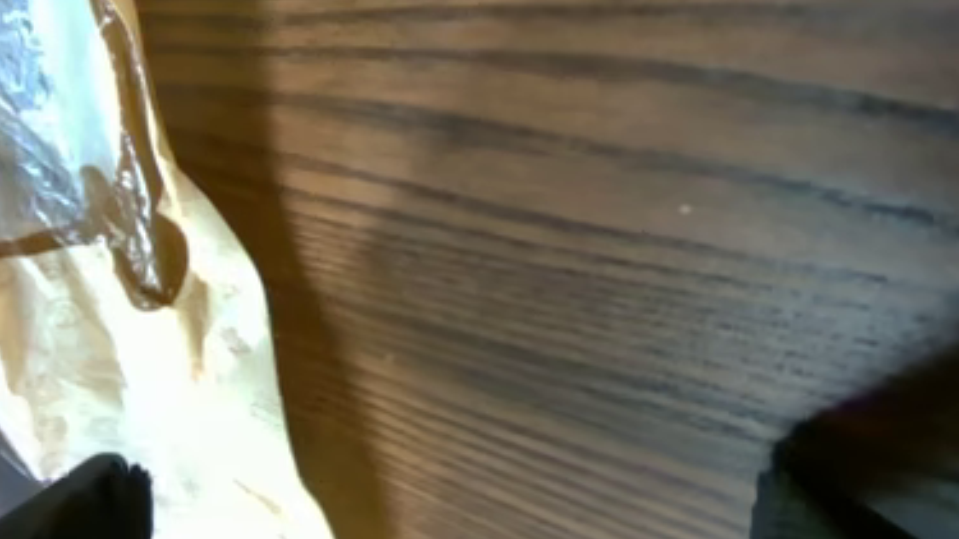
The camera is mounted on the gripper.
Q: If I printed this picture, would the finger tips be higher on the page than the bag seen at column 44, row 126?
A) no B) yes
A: A
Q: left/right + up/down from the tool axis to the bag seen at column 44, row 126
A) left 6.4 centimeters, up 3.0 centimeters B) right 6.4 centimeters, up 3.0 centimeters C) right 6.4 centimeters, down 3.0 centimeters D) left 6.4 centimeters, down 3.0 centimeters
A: A
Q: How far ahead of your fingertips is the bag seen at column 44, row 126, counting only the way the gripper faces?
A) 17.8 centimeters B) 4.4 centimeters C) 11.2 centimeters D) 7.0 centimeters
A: B
